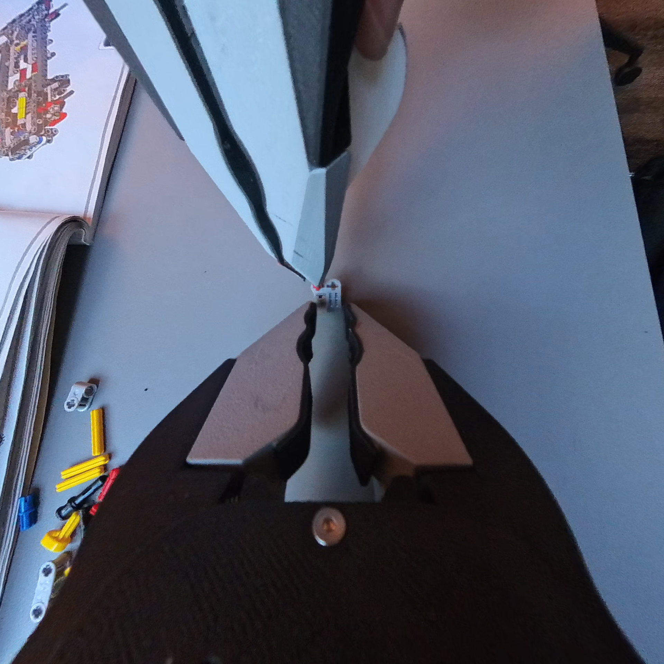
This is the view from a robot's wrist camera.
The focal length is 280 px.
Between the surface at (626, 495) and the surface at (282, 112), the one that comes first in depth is the surface at (282, 112).
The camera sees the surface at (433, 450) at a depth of 67 mm.
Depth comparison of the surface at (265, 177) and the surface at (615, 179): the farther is the surface at (615, 179).
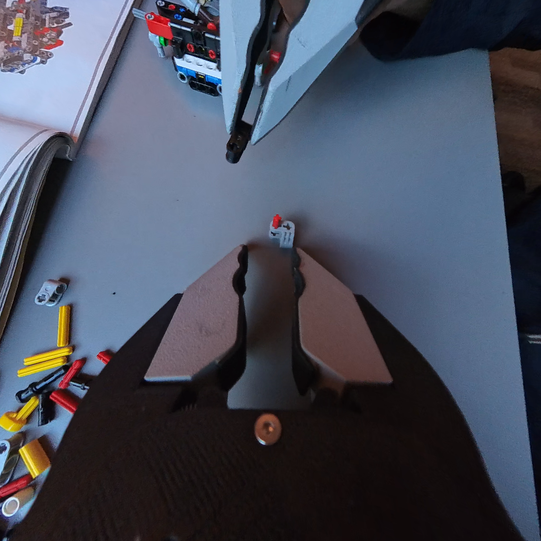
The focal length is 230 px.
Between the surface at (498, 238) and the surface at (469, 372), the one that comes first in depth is the surface at (469, 372).
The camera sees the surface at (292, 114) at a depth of 183 mm.
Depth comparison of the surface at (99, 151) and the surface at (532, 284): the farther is the surface at (532, 284).
